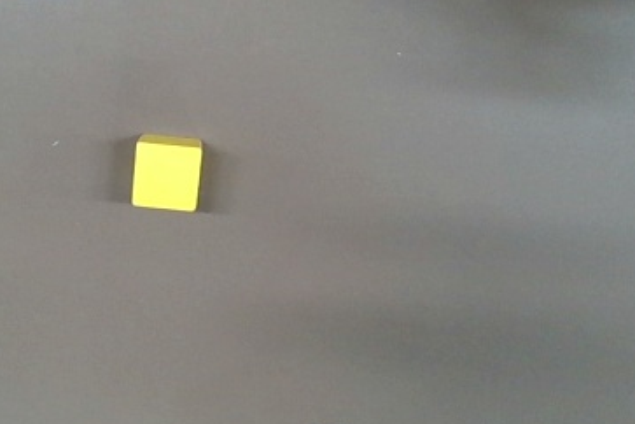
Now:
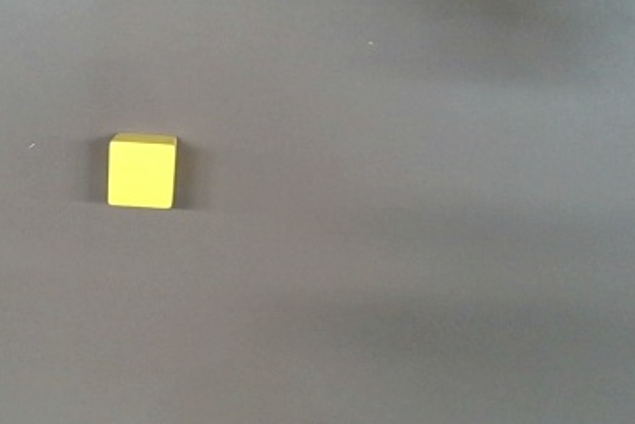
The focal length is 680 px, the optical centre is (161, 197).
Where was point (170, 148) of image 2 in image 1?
[197, 150]
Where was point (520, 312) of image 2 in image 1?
[536, 327]
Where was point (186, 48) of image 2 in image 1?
[214, 51]
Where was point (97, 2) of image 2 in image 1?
[127, 2]
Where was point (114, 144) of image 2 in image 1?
[141, 145]
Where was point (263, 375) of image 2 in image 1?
[277, 382]
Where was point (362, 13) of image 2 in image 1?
[392, 23]
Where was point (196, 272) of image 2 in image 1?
[215, 276]
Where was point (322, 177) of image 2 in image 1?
[345, 186]
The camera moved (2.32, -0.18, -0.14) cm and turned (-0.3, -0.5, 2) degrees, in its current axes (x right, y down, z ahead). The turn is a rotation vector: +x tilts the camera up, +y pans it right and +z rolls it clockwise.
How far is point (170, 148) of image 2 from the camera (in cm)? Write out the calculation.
Match in image 1: (197, 150)
Lens distortion: small
Corrected for the turn = (197, 150) rotated by (0.3, 0.5, -2) degrees = (201, 145)
Shift in x = 201 − 170 = 31 px
Pixels from centre = 201 − 161 = 40 px
Depth = (focal length × move right − pixels from centre × move ahead) ÷ shift = (680 × 2.32 − 40 × (-0.14)) ÷ 31 = (1577.6 − (-5.6)) ÷ 31 = 1583.2 ÷ 31 = 51.1 cm
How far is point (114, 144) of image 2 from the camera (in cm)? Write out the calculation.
Match in image 1: (141, 145)
Lens distortion: small
Corrected for the turn = (141, 145) rotated by (0.3, 0.5, -2) degrees = (145, 142)
Shift in x = 145 − 114 = 31 px
Pixels from centre = 145 − 161 = -16 px
Depth = (focal length × move right − pixels from centre × move ahead) ÷ shift = (680 × 2.32 − (-16) × (-0.14)) ÷ 31 = (1577.6 − 2.24) ÷ 31 = 1575.36 ÷ 31 = 50.8 cm
